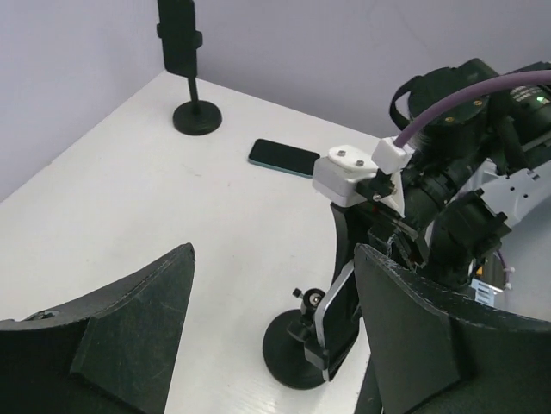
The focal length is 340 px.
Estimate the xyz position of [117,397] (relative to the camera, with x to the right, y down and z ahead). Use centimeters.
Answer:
(-3.8, 4.4, 7.9)

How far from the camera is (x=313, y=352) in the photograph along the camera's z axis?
0.328 m

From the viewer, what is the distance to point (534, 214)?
0.671 m

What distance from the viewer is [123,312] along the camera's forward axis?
0.269ft

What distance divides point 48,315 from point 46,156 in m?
0.739

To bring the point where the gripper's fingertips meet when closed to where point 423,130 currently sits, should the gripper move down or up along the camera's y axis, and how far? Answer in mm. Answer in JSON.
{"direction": "up", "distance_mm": 80}

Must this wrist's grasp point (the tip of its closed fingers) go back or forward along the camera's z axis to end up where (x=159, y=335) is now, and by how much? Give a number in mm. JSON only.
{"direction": "back", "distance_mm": 44}

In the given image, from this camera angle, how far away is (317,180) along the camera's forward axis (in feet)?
0.891

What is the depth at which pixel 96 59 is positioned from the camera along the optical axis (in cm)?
70.0

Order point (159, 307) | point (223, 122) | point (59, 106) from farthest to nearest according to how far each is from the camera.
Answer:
point (223, 122)
point (59, 106)
point (159, 307)

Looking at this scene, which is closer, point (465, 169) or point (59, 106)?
point (465, 169)

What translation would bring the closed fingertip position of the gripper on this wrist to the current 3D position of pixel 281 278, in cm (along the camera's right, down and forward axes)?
(0.7, 9.1, 41.0)

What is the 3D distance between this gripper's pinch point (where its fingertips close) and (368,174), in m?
0.127

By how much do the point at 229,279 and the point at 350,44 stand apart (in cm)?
54.5

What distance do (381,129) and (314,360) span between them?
0.640m

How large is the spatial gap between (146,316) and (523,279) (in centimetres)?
67.9

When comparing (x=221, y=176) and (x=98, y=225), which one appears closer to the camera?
(x=98, y=225)

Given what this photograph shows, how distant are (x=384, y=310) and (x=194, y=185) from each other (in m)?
0.599

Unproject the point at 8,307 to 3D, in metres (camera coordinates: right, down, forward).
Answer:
(-0.407, 0.143, 0.505)

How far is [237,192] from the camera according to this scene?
2.169 feet

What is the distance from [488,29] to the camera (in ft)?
1.949

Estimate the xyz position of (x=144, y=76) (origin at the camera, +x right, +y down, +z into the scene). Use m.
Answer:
(-0.335, -0.341, 0.843)

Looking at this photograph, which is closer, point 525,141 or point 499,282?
point 525,141

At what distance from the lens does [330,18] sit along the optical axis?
692 millimetres

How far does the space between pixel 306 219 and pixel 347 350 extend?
1.006 feet

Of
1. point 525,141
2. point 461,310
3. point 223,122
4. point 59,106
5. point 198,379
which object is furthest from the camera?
point 223,122

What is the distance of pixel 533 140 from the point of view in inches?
11.13
